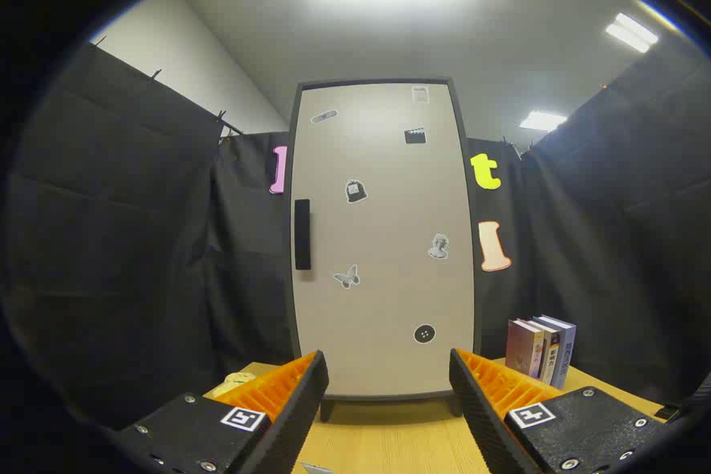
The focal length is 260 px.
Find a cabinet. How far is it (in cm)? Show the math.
Position in the image: (385, 232)
Edges: (292, 243), (474, 236)
Span in the image = sqrt((474 - 292)^2 + (243 - 236)^2) = 182 px
Physical span ≈ 33.6 cm
Distance from the camera = focal length * physical span / span in the image = 260 * 33.6 / 182 = 48.0 cm
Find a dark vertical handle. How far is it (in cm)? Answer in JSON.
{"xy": [302, 234], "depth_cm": 45.8}
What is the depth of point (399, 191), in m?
0.48
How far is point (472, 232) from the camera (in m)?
0.48
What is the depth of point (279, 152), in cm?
136.2
